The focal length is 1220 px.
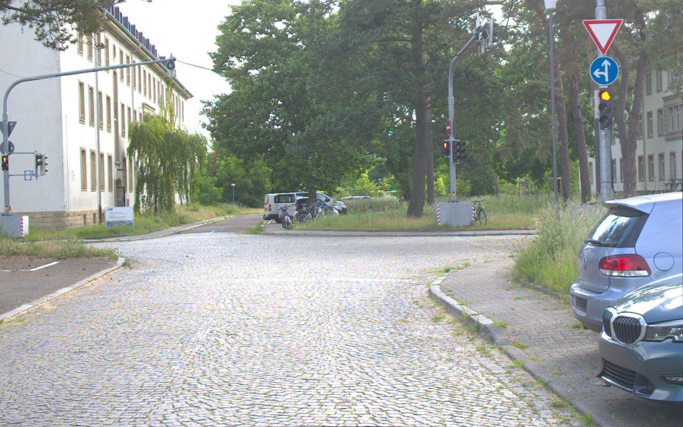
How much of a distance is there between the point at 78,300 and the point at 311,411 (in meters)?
12.4

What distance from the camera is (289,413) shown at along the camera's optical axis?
337 inches

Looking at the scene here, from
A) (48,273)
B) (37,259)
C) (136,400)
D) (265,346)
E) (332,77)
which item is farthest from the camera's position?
(332,77)

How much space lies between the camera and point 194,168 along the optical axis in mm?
78026

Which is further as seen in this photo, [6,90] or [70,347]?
[6,90]

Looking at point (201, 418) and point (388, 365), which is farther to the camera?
point (388, 365)

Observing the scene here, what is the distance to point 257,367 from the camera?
1098 cm

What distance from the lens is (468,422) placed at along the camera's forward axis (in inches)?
332

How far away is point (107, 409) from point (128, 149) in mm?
68060

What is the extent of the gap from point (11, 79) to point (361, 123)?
18054 millimetres

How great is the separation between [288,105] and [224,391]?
5888 centimetres

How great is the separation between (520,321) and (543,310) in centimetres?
116

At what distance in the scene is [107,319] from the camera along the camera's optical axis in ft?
52.3

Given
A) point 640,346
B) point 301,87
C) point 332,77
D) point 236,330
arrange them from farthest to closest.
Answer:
point 301,87, point 332,77, point 236,330, point 640,346

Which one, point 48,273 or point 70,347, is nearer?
point 70,347

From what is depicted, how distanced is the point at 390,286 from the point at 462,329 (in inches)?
260

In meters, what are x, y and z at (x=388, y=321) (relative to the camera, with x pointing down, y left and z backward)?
(1.36, -0.60, -14.90)

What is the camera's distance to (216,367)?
434 inches

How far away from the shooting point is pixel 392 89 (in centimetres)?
5376

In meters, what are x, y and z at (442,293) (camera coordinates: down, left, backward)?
(1.26, -1.54, -18.22)

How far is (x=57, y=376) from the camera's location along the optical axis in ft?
35.2

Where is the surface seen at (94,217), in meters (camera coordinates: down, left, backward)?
(0.45, 12.63, -62.99)

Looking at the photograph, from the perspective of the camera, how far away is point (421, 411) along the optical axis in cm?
873
